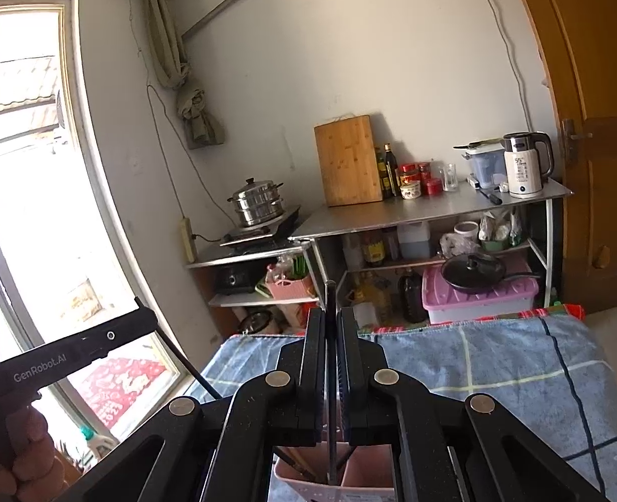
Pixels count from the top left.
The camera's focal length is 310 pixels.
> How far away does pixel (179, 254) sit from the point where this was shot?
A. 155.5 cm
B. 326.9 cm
A
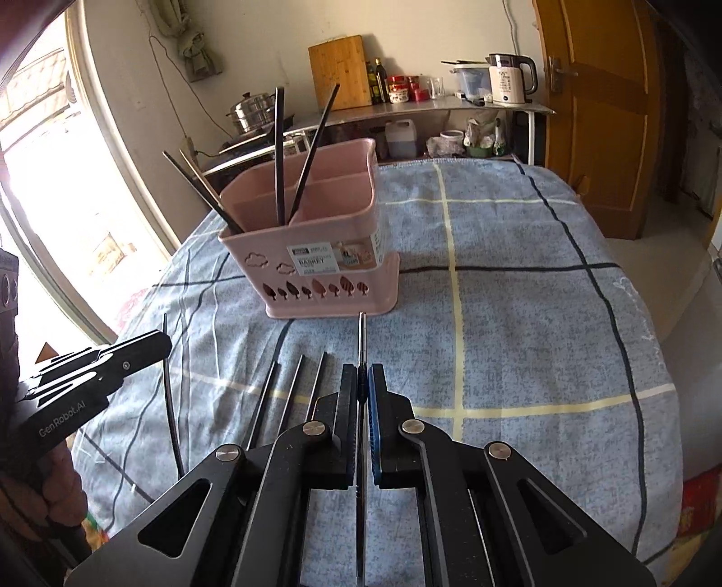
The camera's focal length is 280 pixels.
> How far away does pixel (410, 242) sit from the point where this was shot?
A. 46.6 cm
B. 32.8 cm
B
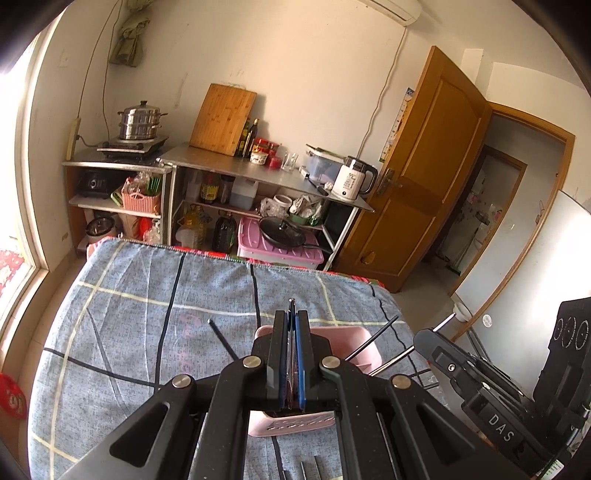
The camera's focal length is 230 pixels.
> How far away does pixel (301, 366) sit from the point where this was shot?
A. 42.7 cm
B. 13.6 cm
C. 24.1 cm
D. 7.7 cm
D
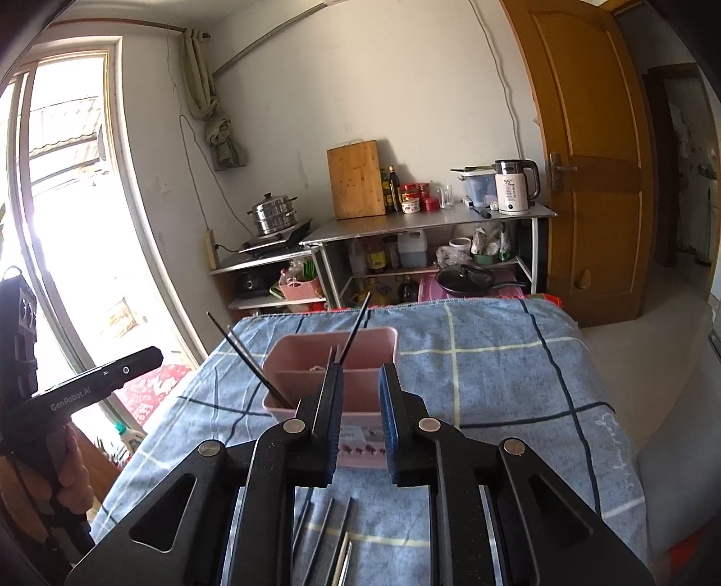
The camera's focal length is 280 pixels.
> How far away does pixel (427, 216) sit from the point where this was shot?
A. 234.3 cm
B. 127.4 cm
B
